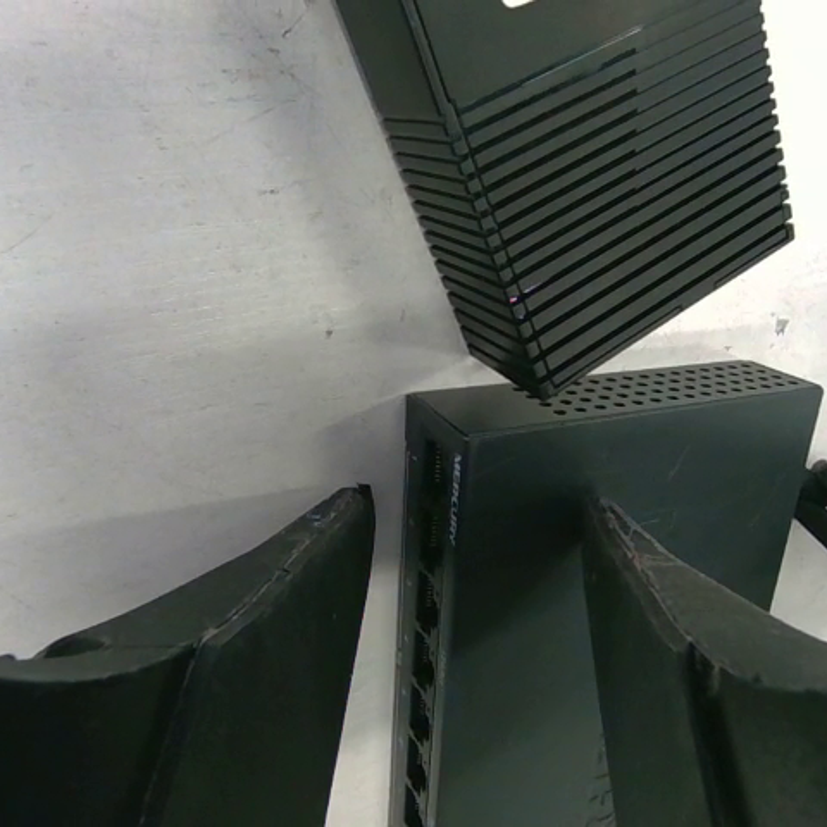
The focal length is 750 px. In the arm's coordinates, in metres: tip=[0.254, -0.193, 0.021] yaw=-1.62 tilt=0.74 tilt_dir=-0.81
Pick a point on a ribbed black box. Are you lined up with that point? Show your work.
Ribbed black box: at (576, 111)
Where the gripper would land if lowered vertically: (473, 507)
Gap right in the image: about 0.011 m
Gap up in the image: about 0.074 m
Image right, in the arm's axes = (cos(yaw), sin(yaw)) = (cos(-1.62), sin(-1.62)) = (-0.049, -0.999)
Image up, in the arm's axes = (-sin(yaw), cos(yaw)) = (0.999, -0.049)
Move = gap right * image right + gap up * image up = 0.011 * (-0.049, -0.999) + 0.074 * (0.999, -0.049) = (0.073, -0.015) m
New position = tip + move = (0.254, -0.193) + (0.073, -0.015) = (0.327, -0.208) m
Length of the move = sqrt(0.073^2 + (-0.015)^2) = 0.075 m
Lined up (within 0.02 m)? 0.075 >= 0.02, so no
